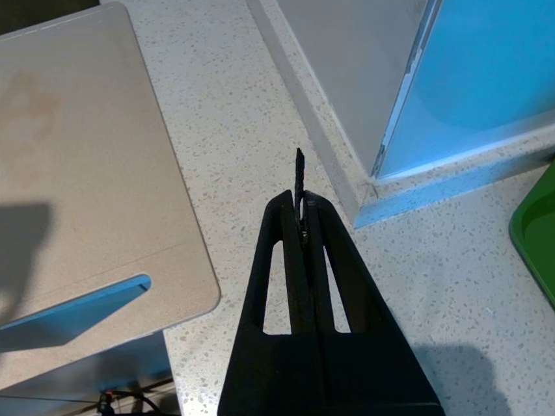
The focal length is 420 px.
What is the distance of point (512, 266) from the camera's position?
337 mm

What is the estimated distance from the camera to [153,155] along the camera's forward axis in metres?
0.38

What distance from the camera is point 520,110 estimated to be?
31.0 centimetres

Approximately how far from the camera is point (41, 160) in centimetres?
38.0

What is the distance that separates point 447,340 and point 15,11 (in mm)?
726

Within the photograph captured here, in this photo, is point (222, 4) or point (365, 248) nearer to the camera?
point (365, 248)

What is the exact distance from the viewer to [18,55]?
0.44 metres

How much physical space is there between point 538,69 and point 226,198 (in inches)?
9.59

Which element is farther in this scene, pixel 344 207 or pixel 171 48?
pixel 171 48

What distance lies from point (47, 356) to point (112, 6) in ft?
1.27

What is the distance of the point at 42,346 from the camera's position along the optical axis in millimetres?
310

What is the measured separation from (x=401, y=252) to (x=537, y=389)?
133 millimetres

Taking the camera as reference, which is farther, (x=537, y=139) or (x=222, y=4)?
(x=222, y=4)

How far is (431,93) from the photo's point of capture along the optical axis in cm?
25.6

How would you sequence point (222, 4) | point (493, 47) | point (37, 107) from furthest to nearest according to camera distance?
point (222, 4) > point (37, 107) > point (493, 47)

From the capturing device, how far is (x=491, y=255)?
0.34 m

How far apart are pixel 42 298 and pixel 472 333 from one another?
0.33 meters

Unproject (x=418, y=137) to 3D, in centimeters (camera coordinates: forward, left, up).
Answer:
(29.2, -9.6, 4.8)

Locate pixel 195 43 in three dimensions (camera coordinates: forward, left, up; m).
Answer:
(0.460, 0.091, 0.181)

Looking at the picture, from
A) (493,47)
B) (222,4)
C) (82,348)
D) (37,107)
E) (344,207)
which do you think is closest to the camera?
(493,47)

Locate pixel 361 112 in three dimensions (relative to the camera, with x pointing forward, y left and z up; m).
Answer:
(0.302, -0.059, 0.068)

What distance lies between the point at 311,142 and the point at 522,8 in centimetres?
19.6

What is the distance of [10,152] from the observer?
15.11 inches
